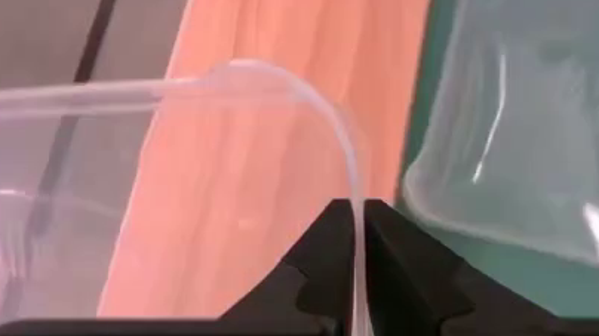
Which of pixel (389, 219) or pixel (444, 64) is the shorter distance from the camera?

Pixel (389, 219)

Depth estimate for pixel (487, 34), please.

346 millimeters

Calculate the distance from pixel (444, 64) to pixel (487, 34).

38 millimeters

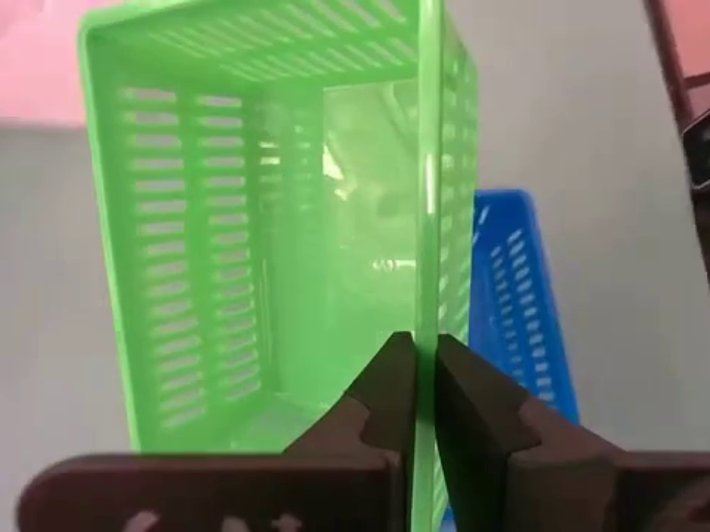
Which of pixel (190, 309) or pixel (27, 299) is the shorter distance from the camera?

Pixel (190, 309)

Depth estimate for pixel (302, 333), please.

193 millimeters

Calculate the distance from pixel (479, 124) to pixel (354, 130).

184 millimeters

